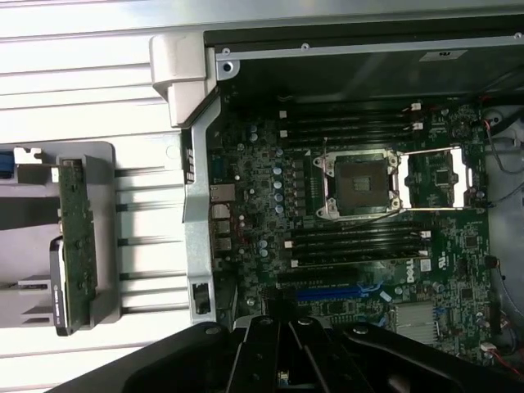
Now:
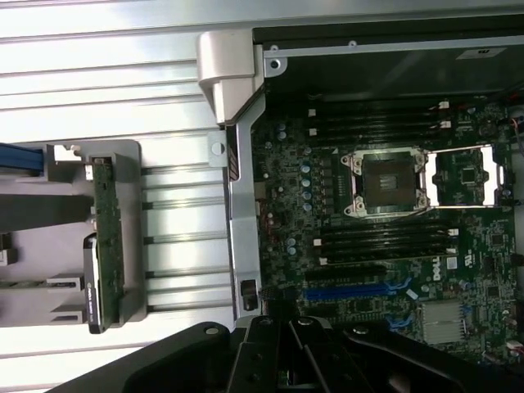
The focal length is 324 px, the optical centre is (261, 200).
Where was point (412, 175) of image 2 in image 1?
[385, 177]
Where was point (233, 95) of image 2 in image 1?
[185, 98]
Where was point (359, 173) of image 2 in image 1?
[332, 175]
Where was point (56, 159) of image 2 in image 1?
[17, 162]
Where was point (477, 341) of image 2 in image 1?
[451, 344]
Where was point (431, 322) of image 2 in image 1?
[404, 324]
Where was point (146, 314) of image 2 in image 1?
[119, 316]
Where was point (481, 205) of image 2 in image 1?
[452, 207]
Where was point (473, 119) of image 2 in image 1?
[447, 120]
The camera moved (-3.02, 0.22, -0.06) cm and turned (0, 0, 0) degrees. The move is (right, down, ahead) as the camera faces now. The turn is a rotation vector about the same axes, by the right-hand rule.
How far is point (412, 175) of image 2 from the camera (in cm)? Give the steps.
Same point in image 1: (385, 177)
Lens distortion: small
With the camera's turn undone = (385, 177) rotated by (0, 0, 0) degrees = (385, 177)
Disparity in x = 385 - 412 = -27 px
Pixels from centre = 385 - 261 = 124 px
Depth = (focal length * move right - pixels from centre * move ahead) / disparity = (324 * (-3.02) - 124 * (-0.06)) / (-27) = (-978.48 - (-7.44)) / (-27) = -971.04 / (-27) = 36.0 cm
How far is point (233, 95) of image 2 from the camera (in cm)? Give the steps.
Same point in image 1: (185, 98)
Lens distortion: small
With the camera's turn undone = (185, 98) rotated by (0, 0, 0) degrees = (185, 98)
Disparity in x = 185 - 233 = -48 px
Pixels from centre = 185 - 261 = -76 px
Depth = (focal length * move right - pixels from centre * move ahead) / disparity = (324 * (-3.02) - (-76) * (-0.06)) / (-48) = (-978.48 - 4.56) / (-48) = -983.04 / (-48) = 20.5 cm
